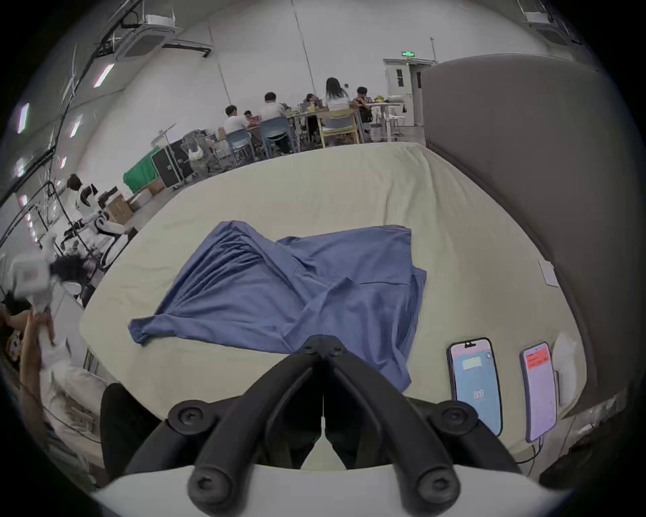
Farther one, the spot at pixel (473, 333) or the spot at pixel (326, 112)?

the spot at pixel (326, 112)

Length of the straight line joining the spot at pixel (413, 237) and the spot at pixel (229, 381)? Give it in cm.

around 46.2 centimeters

Checking: how far is the spot at pixel (264, 168) from the spot at pixel (326, 112)? Give it in cm.

around 189.5 centimeters

For the log: distance between the spot at pixel (473, 333) and the spot at pixel (396, 214)? Give it in cm.

around 34.5 centimeters

Say the depth of the spot at pixel (396, 214). Give it in cm.

around 47.6 centimeters

How far into the scene is the spot at pixel (203, 365), counting from the camera? Give it in cm.

around 26.8 centimeters

Which is the more distant of the spot at pixel (229, 381) and the spot at pixel (264, 168)?

the spot at pixel (264, 168)

Estimate the camera's range to the spot at pixel (413, 237). Give it in cm.

around 40.4 centimeters

